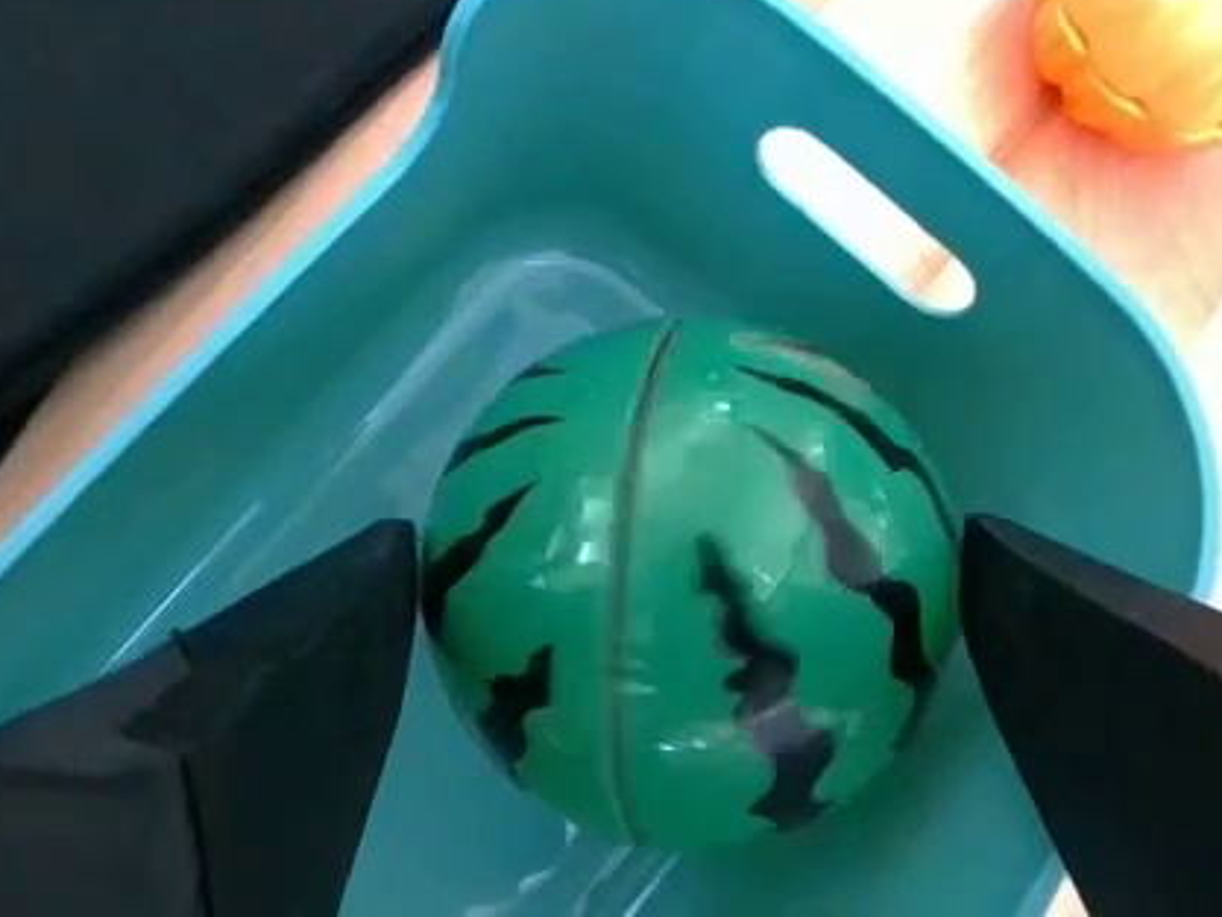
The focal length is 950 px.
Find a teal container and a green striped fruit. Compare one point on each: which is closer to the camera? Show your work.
Teal container: pixel (1030, 347), depth ≈ 12.1 cm
Green striped fruit: pixel (687, 575), depth ≈ 9.0 cm
Depths: 9.0 < 12.1
Closer: green striped fruit
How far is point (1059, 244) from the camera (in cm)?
11.0
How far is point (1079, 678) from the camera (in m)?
0.082
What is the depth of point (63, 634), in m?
0.123
